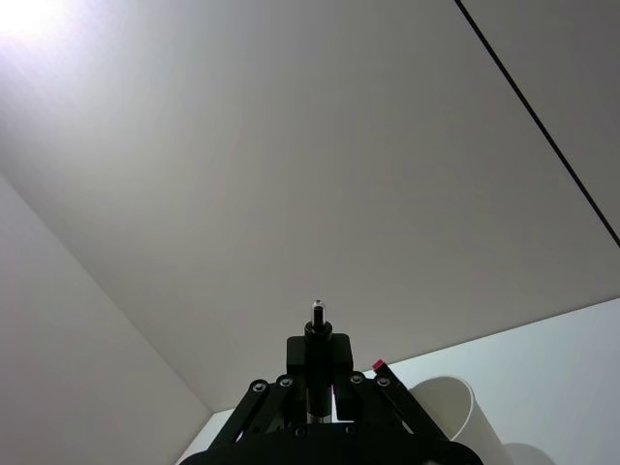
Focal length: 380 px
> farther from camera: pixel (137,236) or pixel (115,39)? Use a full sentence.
Of the two, pixel (137,236) and pixel (115,39), the farther is pixel (137,236).
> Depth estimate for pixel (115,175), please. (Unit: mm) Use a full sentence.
From the lens, pixel (115,175) is about 674 millimeters away.
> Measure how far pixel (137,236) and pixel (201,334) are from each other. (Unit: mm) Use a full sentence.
Pixel (137,236) and pixel (201,334) are 239 millimeters apart.
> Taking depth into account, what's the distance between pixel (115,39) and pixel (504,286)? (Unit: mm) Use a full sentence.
The vector from pixel (115,39) to pixel (504,286) has a length of 650 millimeters.
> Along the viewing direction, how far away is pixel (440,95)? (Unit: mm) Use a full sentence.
Pixel (440,95) is at a depth of 425 millimeters.
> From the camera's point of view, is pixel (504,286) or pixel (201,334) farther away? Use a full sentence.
Between pixel (201,334) and pixel (504,286), the object deeper in the scene is pixel (201,334).
